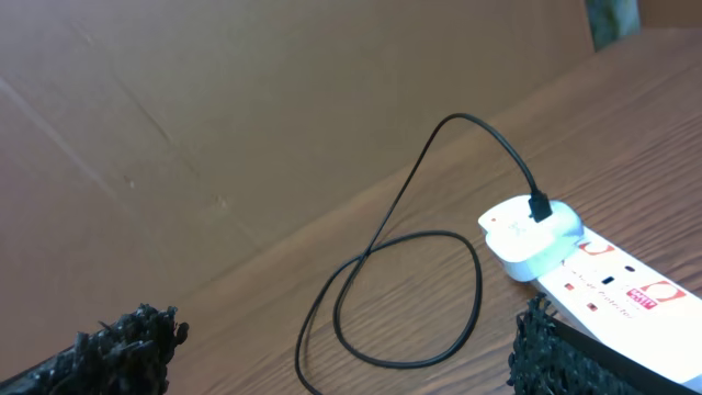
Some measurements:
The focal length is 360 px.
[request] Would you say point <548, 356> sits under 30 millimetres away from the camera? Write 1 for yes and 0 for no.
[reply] 0
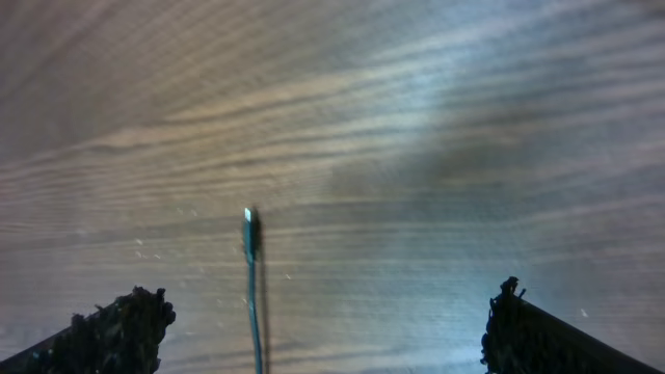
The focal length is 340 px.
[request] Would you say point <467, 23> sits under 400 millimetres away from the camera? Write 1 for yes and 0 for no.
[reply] 1
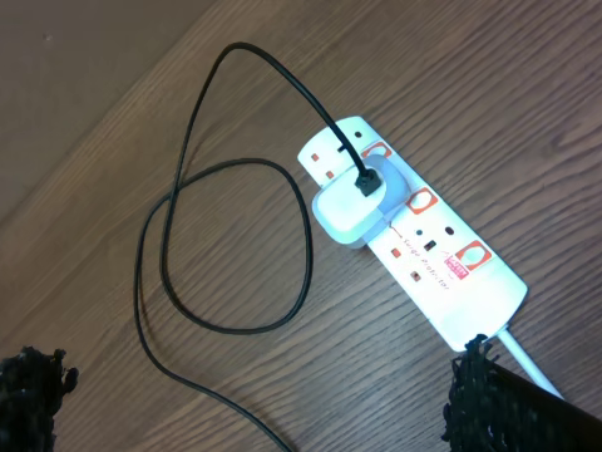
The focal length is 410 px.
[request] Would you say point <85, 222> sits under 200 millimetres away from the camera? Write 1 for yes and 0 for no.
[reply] 0
